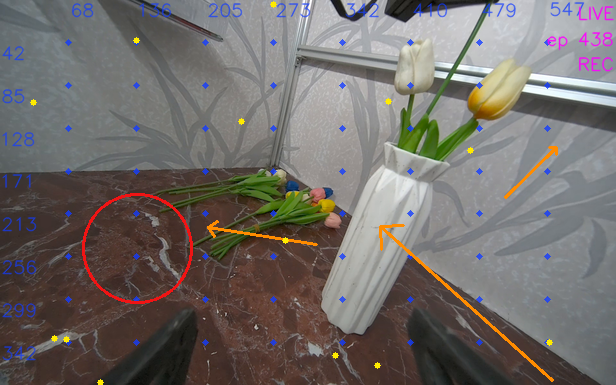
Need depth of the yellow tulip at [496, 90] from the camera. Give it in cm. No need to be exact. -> 19
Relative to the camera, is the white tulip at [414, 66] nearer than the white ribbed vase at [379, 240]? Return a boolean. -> true
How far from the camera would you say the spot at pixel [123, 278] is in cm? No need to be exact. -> 29
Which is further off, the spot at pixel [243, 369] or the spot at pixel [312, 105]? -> spot at pixel [312, 105]
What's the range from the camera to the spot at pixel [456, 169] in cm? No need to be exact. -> 50
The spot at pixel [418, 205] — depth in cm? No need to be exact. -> 23
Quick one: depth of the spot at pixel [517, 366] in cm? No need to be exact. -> 34
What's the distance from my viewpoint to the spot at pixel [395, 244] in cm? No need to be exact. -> 25
